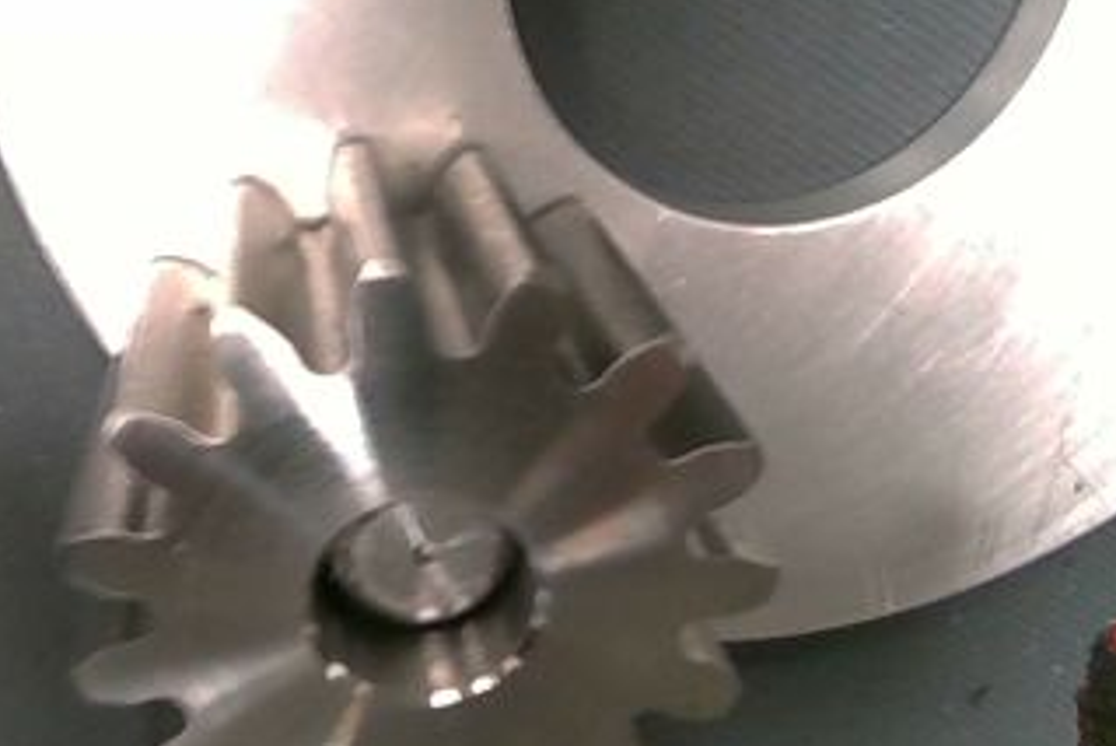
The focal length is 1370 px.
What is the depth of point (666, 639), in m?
0.099
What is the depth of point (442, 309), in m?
0.095
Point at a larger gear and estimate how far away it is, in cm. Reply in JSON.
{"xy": [411, 495], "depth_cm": 9.2}
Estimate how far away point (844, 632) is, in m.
0.147
